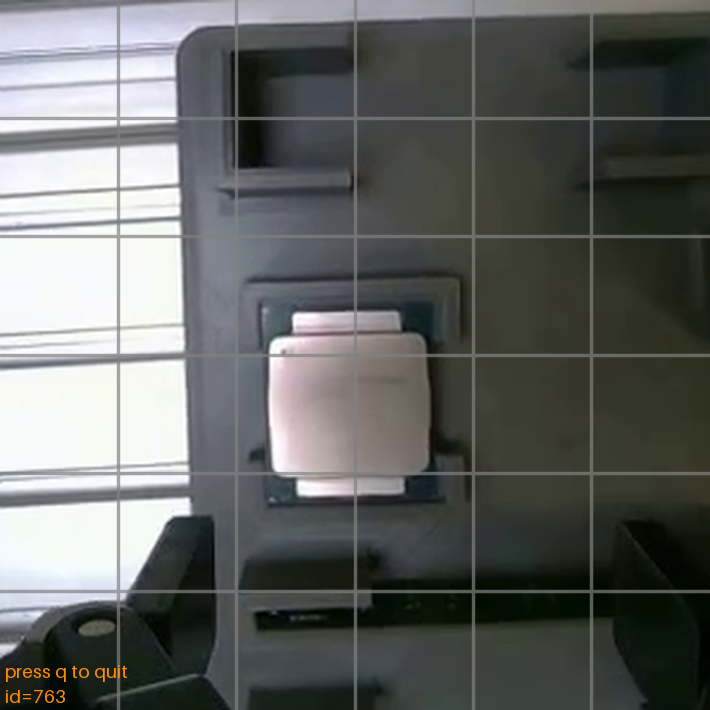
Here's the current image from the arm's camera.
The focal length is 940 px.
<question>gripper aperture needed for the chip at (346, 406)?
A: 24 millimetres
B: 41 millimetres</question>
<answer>B: 41 millimetres</answer>
